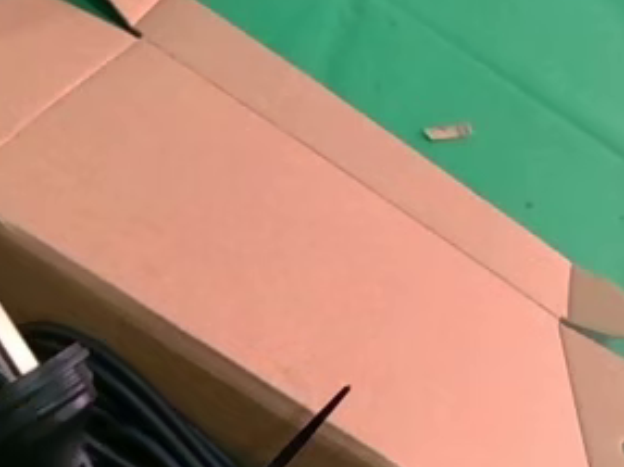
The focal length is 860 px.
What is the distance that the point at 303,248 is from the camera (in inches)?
12.15

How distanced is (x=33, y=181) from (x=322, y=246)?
0.12 metres

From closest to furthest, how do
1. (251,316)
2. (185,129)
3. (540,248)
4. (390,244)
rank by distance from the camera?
(251,316)
(185,129)
(390,244)
(540,248)

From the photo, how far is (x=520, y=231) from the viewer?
0.44 meters

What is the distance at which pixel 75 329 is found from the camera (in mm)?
231

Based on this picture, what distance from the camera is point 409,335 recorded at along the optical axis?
11.97 inches

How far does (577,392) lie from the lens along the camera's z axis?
1.155ft

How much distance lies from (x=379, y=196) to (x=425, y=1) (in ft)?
0.61

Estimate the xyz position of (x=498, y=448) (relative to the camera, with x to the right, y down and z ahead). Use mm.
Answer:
(61, 71, 280)

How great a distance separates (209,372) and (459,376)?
109mm

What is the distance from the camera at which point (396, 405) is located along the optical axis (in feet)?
0.86

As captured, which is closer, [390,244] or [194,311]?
[194,311]

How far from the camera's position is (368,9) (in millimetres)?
486

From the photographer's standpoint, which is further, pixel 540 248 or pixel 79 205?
pixel 540 248

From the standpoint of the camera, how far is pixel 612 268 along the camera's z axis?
0.47m

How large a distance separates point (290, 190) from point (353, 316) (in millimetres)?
72

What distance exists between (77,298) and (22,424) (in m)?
0.06

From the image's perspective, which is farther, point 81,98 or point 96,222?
point 81,98

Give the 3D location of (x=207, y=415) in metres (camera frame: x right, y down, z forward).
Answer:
(-0.030, 0.052, 0.237)

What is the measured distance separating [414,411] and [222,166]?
4.71 inches

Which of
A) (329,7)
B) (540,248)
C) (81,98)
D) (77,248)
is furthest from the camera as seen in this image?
(329,7)

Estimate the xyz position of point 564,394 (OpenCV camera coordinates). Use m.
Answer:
(0.101, 0.065, 0.345)

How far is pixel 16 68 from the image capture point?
0.956 feet
